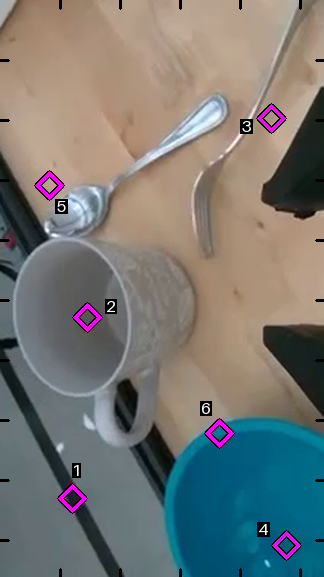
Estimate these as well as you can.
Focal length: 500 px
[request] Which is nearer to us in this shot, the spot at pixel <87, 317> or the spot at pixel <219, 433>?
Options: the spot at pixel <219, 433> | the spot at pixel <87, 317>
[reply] the spot at pixel <219, 433>
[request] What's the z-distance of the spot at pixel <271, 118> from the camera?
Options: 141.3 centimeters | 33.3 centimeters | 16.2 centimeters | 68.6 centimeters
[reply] 33.3 centimeters
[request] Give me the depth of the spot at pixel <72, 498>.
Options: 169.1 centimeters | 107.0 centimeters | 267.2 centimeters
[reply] 169.1 centimeters
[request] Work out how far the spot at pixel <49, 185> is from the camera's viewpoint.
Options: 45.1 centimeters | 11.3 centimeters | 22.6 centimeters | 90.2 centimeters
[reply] 45.1 centimeters
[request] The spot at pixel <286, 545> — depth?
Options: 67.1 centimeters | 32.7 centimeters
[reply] 32.7 centimeters
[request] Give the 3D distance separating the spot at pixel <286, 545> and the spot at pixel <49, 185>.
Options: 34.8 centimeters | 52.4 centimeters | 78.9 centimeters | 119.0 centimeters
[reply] 34.8 centimeters
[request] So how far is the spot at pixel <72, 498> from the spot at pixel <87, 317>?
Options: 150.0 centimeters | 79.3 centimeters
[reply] 150.0 centimeters
